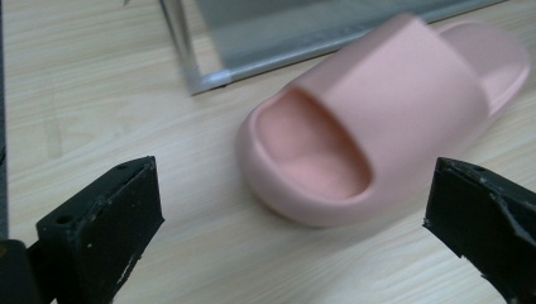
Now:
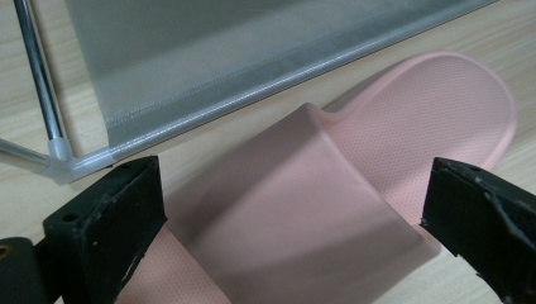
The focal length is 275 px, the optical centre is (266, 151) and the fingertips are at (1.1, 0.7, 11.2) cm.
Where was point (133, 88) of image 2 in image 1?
[241, 37]
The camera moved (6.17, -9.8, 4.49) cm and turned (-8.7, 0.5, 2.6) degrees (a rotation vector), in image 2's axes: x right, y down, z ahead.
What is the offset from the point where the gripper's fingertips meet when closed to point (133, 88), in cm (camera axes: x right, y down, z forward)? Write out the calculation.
Match in image 1: (241, 37)
Lens distortion: small
Corrected for the turn = (241, 37) rotated by (8.7, -0.5, -2.6) degrees = (230, -14)
Disparity in y = -14 - 88 = -102 px
Pixels from centre = -14 - 151 = -165 px
Depth = (focal length × move down - pixels from centre × move ahead) / disparity = (275 × (-9.8) - (-165) × 4.49) / (-102) = (-2695 - (-740.85)) / (-102) = -1954.15 / (-102) = 19.2 cm
Right of the camera ≈ -9.4 cm
Down from the camera ≈ -4.5 cm
From the fingertips = (right, down, depth) - fingertips = (-9.4, -4.5, 19.2) - (1.1, 0.7, 11.2) = (-10.5, -5.2, 8.0) cm
Between the fingers? no
